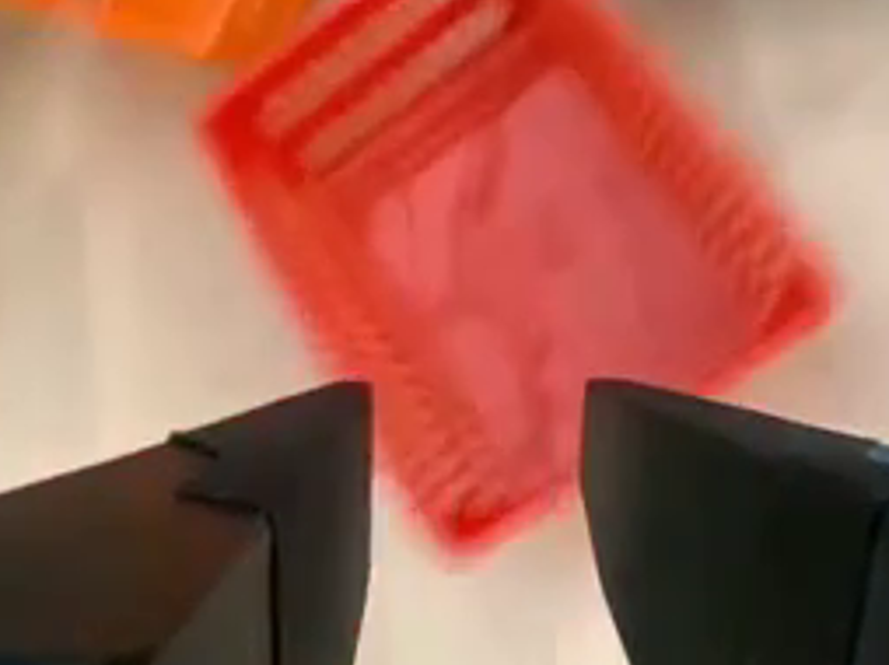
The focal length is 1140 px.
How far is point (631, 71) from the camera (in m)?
0.337
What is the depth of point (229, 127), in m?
0.381
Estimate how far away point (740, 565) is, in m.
0.076
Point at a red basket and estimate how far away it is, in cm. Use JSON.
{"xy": [519, 236], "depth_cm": 37.0}
